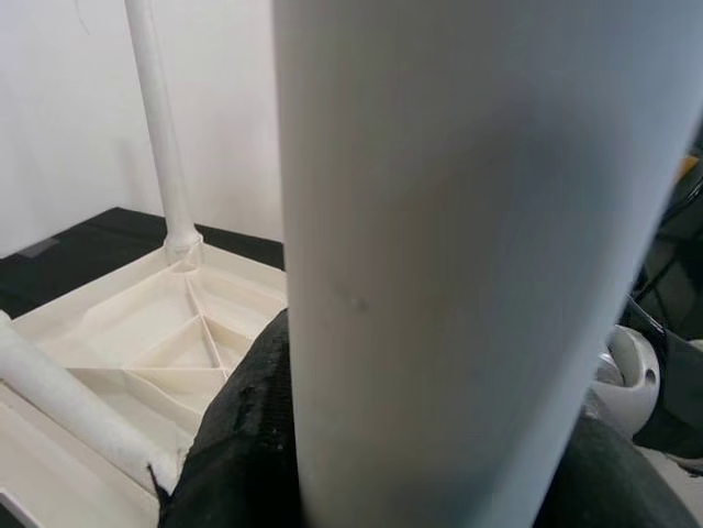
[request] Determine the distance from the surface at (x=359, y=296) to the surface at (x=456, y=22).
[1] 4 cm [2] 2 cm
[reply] 1
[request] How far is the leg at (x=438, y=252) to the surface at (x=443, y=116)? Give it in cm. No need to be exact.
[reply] 2 cm
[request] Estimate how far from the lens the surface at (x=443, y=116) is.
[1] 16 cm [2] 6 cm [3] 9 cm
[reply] 2
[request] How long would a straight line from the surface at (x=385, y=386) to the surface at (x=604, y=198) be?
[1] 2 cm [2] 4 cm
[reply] 2
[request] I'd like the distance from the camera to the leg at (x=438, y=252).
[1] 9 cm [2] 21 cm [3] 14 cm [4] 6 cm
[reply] 4
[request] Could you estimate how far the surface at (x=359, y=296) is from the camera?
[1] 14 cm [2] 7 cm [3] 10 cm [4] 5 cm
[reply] 2
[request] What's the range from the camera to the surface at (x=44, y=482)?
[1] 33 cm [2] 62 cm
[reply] 1
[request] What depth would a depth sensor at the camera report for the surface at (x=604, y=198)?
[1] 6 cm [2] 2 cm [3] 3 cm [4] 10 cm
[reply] 1
